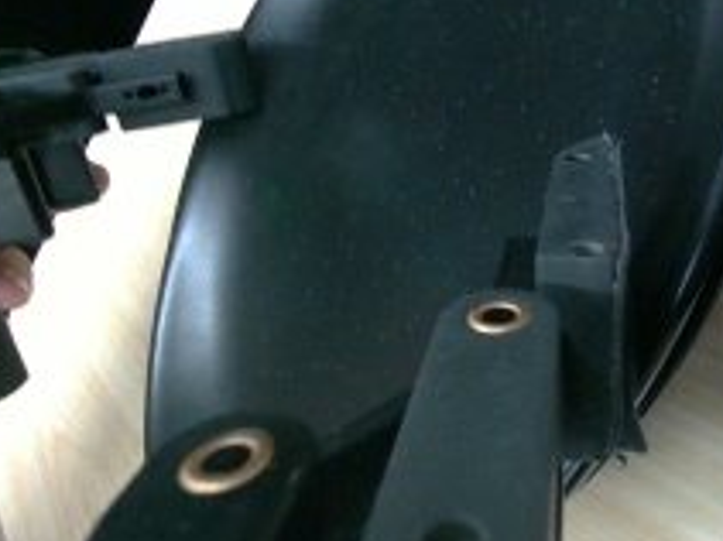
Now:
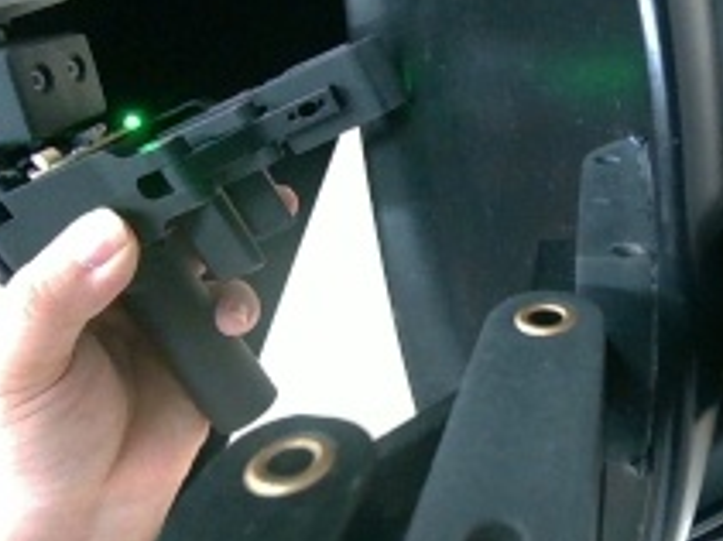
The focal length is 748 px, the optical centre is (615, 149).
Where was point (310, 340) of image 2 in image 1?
[65, 297]
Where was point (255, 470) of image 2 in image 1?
on the gripper
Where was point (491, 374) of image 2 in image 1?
on the gripper
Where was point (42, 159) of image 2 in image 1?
out of view
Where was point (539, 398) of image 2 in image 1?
on the gripper
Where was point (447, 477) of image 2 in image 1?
on the gripper
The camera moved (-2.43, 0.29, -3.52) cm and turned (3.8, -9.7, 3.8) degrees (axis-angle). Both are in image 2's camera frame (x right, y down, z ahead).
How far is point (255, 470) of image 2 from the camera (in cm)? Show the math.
Same point in image 1: it moves with the camera, so can't triangulate
Depth by eye ≈ 5.5 cm
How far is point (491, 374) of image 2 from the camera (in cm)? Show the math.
Same point in image 1: it moves with the camera, so can't triangulate
Depth by eye ≈ 6.3 cm
